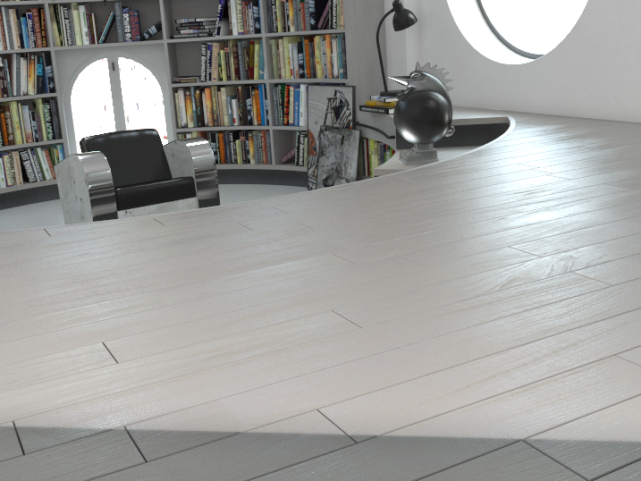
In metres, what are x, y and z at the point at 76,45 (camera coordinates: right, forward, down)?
(-2.08, 6.69, -1.66)

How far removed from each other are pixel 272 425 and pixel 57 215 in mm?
5344

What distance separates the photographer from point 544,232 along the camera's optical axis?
2.26m

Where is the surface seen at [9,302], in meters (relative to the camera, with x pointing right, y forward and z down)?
(-0.76, 1.96, 0.15)

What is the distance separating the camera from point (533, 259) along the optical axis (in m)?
2.02

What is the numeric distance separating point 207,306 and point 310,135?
4.65m

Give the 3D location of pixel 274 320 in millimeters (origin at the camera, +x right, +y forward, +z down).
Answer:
(-100, 1719, 172)

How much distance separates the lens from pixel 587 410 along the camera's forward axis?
1248 millimetres

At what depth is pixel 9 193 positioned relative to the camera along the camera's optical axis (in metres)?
6.57

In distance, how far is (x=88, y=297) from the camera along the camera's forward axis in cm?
196

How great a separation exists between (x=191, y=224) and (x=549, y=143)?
194 cm

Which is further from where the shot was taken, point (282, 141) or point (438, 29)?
point (282, 141)

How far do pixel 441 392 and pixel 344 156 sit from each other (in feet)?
15.5

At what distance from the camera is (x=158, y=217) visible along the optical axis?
2.76 m

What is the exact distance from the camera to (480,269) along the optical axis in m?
1.97

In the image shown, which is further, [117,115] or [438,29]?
[117,115]

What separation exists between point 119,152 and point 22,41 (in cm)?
207

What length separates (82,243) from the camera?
2474 mm

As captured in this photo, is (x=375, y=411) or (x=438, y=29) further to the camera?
(x=438, y=29)

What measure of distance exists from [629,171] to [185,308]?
76.4 inches

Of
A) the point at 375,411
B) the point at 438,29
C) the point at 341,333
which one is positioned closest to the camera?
the point at 375,411

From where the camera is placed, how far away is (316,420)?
1.28 metres

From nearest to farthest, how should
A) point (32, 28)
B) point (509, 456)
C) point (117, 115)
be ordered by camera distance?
point (509, 456), point (32, 28), point (117, 115)
